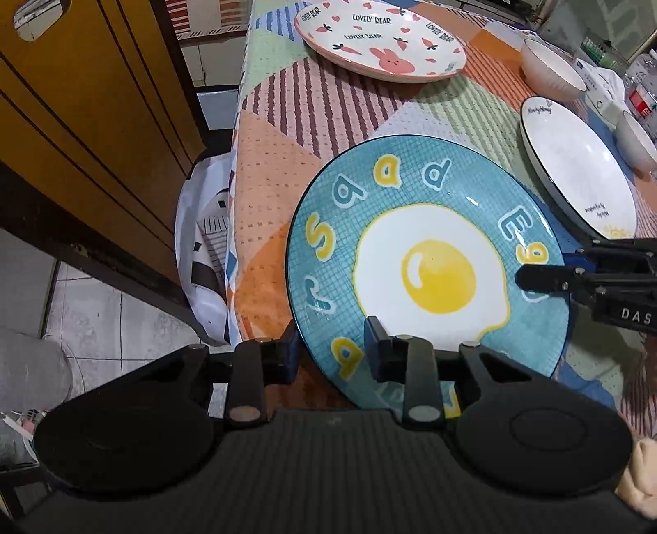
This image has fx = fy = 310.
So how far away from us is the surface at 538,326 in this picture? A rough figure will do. 7 in
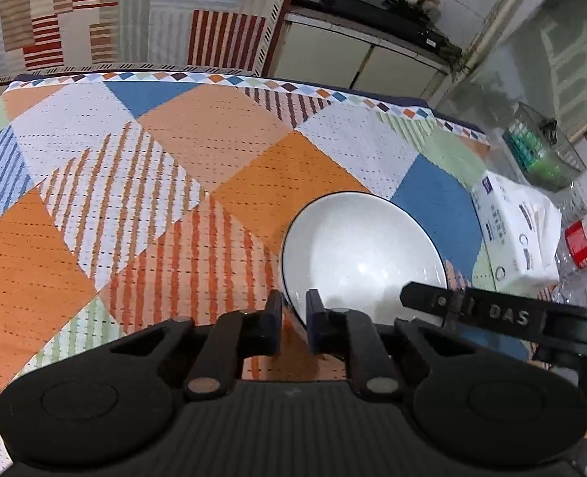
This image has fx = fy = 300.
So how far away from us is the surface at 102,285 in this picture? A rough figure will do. 7 in
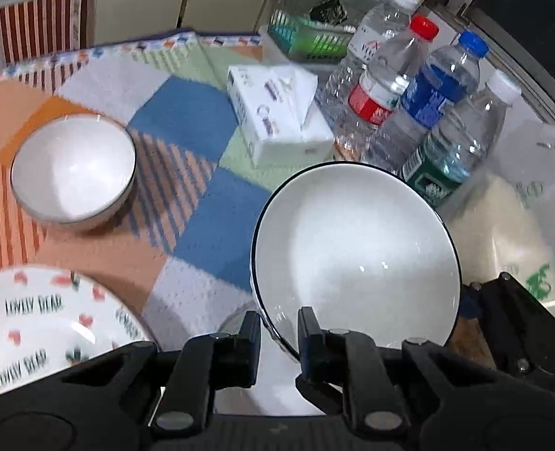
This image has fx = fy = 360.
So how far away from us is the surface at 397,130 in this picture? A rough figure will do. 15 in
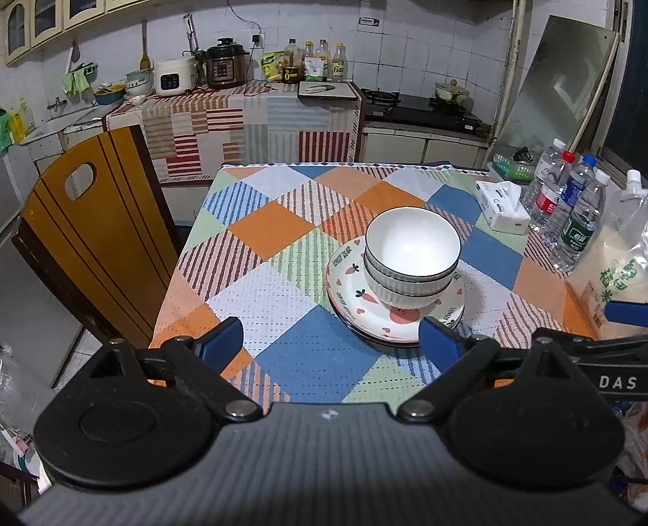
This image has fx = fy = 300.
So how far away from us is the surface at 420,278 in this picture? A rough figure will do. 13 in
